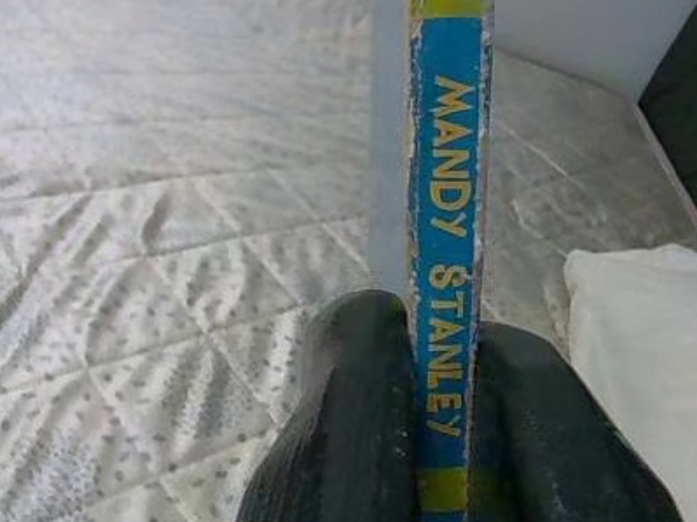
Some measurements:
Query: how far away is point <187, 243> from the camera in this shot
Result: About 64.6 cm from the camera.
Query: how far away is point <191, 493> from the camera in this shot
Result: About 46.2 cm from the camera.
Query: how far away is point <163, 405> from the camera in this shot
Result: About 50.6 cm from the camera.
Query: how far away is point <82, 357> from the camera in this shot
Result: About 51.6 cm from the camera.
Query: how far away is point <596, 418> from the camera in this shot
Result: About 7.1 cm from the camera.
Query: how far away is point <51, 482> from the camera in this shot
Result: About 43.8 cm from the camera.
